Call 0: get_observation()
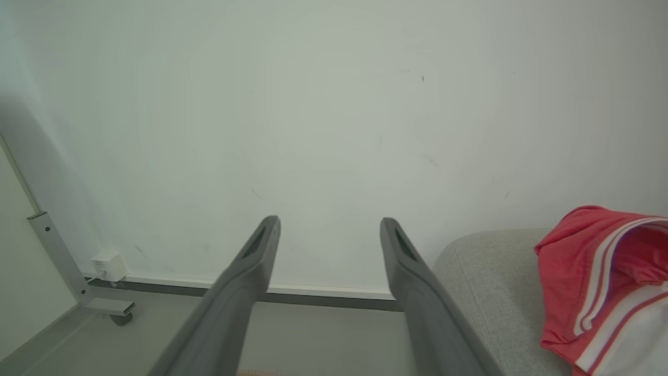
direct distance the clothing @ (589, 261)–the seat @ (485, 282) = 14 cm.
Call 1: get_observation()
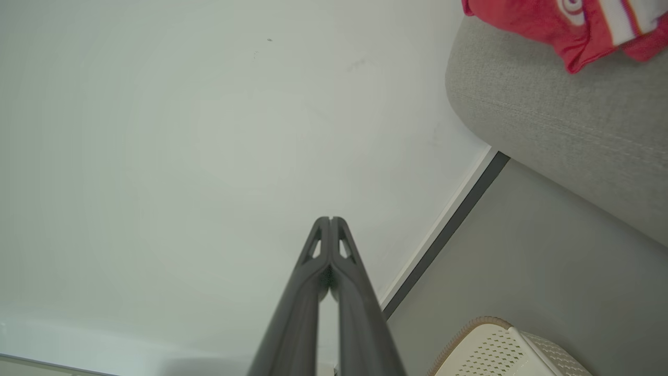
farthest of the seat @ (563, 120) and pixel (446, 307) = Pixel (446, 307).
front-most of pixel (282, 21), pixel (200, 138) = Pixel (282, 21).
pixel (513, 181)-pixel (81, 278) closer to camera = Pixel (513, 181).
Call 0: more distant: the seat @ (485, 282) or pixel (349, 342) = Pixel (349, 342).
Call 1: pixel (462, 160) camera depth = 60 cm.
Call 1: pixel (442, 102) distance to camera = 53 cm.
